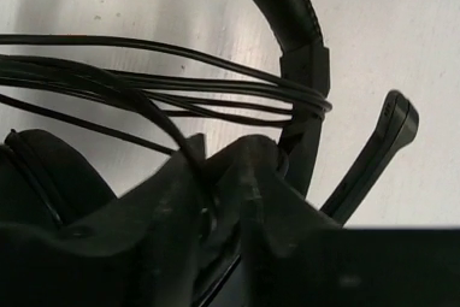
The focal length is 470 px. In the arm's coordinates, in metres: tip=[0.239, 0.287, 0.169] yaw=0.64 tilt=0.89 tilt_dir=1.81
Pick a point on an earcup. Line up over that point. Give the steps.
Earcup: at (74, 186)
Where the gripper would land: (123, 102)
Error right in the image ~ -0.043 m
Error up in the image ~ -0.012 m
Image right, in the arm's axes = (cos(yaw), sin(yaw)) = (cos(0.64), sin(0.64)) = (0.802, 0.597)
Image up, in the arm's axes = (-sin(yaw), cos(yaw)) = (-0.597, 0.802)
Move = error right * image right + error up * image up = -0.043 * (0.802, 0.597) + (-0.012) * (-0.597, 0.802) = (-0.027, -0.035) m
New position = tip + move = (0.239, 0.287) + (-0.027, -0.035) = (0.212, 0.252) m
Length of the move = sqrt((-0.027)**2 + (-0.035)**2) = 0.044 m
Lined up before moving (within 0.02 m)? 0.044 >= 0.02, so no
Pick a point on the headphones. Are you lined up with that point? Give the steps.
Headphones: at (33, 179)
Where the gripper would land: (123, 102)
Error right in the image ~ -0.054 m
Error up in the image ~ -0.009 m
Image right, in the arm's axes = (cos(yaw), sin(yaw)) = (cos(0.64), sin(0.64)) = (0.802, 0.597)
Image up, in the arm's axes = (-sin(yaw), cos(yaw)) = (-0.597, 0.802)
Move = error right * image right + error up * image up = -0.054 * (0.802, 0.597) + (-0.009) * (-0.597, 0.802) = (-0.038, -0.039) m
New position = tip + move = (0.239, 0.287) + (-0.038, -0.039) = (0.201, 0.248) m
Length of the move = sqrt((-0.038)**2 + (-0.039)**2) = 0.054 m
Lined up (within 0.02 m)? 0.054 >= 0.02, so no
